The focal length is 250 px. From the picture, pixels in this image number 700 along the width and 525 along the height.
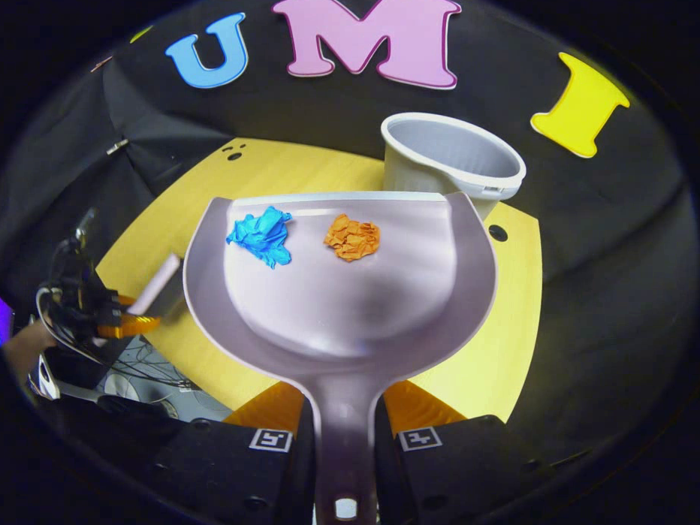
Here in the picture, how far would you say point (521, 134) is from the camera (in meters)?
0.301

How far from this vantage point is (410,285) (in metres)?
0.158

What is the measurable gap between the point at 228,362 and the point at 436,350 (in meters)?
0.326

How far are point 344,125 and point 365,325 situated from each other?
53.0 centimetres

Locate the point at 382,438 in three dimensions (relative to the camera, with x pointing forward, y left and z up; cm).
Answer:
(6.5, -1.3, -7.3)

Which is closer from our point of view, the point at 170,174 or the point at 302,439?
the point at 302,439

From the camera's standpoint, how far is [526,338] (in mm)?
300

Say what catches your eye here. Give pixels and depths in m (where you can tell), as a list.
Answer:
- crumpled blue scrap (261, 236): 0.160 m
- yellow desktop (513, 305): 0.335 m
- crumpled orange scrap (352, 237): 0.167 m
- white ribbed garbage bin (449, 166)
- pale lilac dustpan (340, 290): 0.156 m

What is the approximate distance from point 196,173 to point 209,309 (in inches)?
27.62

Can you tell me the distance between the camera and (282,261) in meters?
0.160

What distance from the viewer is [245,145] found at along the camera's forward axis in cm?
65.8

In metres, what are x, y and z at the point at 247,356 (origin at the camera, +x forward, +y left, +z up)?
(0.108, 0.053, -0.055)

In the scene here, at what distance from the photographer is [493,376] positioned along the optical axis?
10.82 inches

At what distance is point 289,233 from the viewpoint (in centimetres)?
17.3

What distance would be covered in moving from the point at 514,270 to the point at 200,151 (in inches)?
43.70

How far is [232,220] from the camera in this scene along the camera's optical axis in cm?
17.5

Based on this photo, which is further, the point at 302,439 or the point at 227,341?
the point at 227,341
